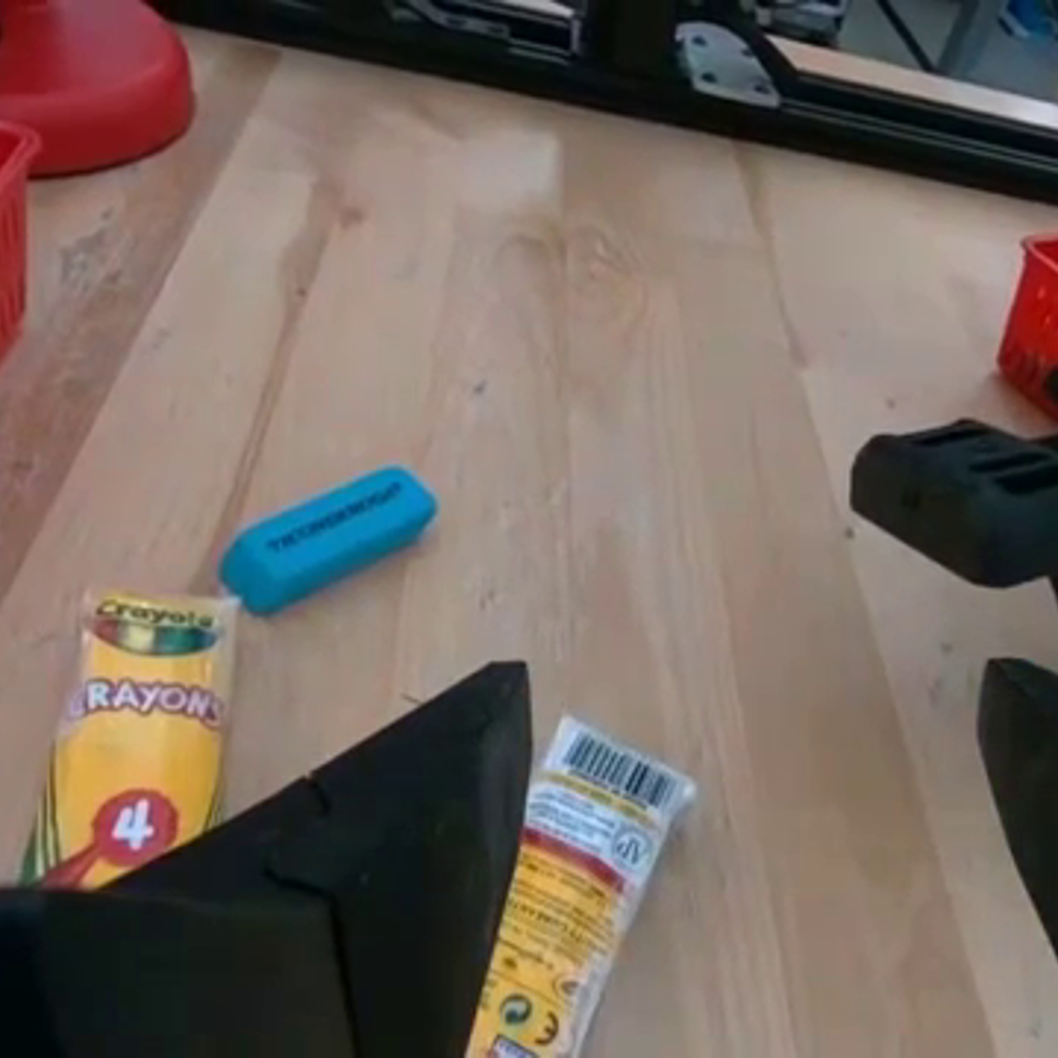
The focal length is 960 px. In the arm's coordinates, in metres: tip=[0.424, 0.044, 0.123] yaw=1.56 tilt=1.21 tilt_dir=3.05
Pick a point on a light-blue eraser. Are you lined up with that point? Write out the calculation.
Light-blue eraser: pixel (354, 524)
Going straight down, the gripper lands: below the image
Gap right in the image ≈ -0.077 m
Gap up in the image ≈ 0.126 m
Image right, in the arm's axes = (cos(yaw), sin(yaw)) = (cos(1.56), sin(1.56)) = (0.011, 1.000)
Image up, in the arm's axes = (-sin(yaw), cos(yaw)) = (-1.000, 0.011)
Move = gap right × image right + gap up × image up = -0.077 × (0.011, 1.000) + 0.126 × (-1.000, 0.011) = (-0.127, -0.076) m
Target = tip + move = (0.424, 0.044) + (-0.127, -0.076) = (0.297, -0.032) m
Length of the move = √((-0.127)² + (-0.076)²) = 0.148 m
Lined up (within 0.02 m)? 0.148 ≥ 0.02, so no
